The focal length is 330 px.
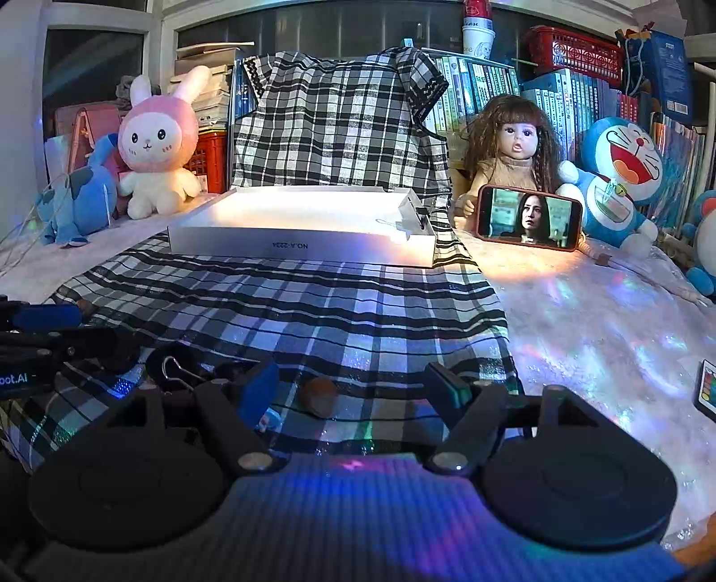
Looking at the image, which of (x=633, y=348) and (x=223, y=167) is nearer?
(x=633, y=348)

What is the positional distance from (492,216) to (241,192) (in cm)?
40.3

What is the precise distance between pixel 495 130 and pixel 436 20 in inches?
19.97

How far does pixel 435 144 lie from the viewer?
499mm

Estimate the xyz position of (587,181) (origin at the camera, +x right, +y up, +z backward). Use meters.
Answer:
(0.389, 0.171, -0.437)

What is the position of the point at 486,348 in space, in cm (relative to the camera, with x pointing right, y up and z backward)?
(8.6, -4.2, -20.2)

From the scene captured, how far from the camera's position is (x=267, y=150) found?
559mm

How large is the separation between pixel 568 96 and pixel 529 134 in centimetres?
20.1

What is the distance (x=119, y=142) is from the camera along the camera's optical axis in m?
0.469

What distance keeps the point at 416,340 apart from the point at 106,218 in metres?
0.561

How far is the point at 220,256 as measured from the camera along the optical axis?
0.351 m

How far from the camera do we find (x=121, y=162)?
51.6 cm

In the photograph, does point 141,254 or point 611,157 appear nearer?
point 141,254

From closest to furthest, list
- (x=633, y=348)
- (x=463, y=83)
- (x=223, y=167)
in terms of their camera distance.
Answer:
(x=633, y=348) → (x=463, y=83) → (x=223, y=167)

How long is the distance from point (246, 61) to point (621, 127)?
2.266 ft

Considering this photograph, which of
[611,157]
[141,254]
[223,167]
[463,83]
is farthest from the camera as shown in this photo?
[223,167]

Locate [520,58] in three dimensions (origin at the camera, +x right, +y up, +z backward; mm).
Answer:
(443, 599, -654)

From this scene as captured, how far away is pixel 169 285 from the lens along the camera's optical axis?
0.951 feet

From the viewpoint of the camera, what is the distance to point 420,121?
1.664 ft

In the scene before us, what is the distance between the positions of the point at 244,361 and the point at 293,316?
0.065 metres

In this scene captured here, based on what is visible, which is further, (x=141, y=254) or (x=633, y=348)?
(x=141, y=254)

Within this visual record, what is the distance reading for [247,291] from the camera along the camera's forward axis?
279 millimetres

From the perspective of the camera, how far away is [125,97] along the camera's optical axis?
603 mm
